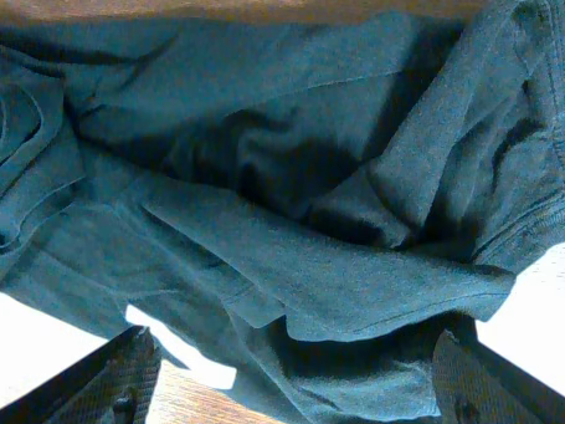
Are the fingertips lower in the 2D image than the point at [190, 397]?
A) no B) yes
A)
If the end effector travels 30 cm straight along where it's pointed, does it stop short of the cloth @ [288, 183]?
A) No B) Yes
A)
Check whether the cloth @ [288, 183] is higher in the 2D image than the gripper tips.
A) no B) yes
B)
